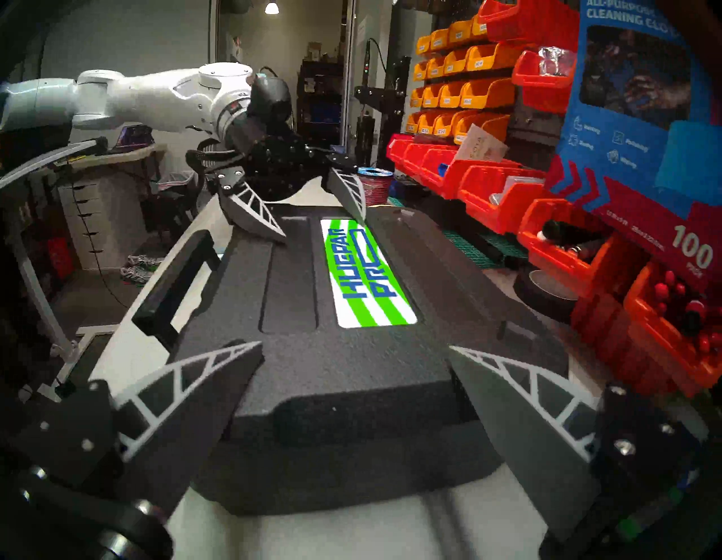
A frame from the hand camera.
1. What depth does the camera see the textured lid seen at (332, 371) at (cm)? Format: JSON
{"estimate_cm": 11.3}
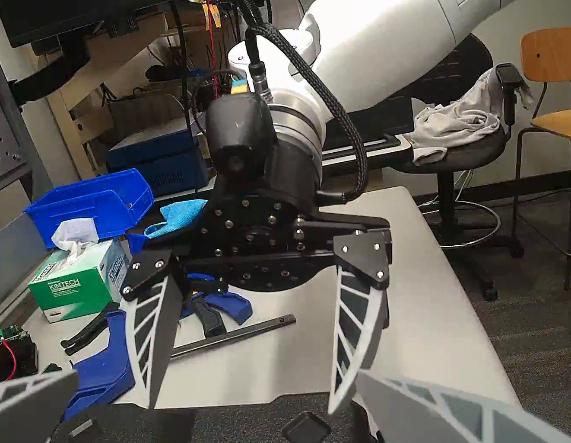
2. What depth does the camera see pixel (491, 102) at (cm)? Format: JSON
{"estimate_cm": 176.6}
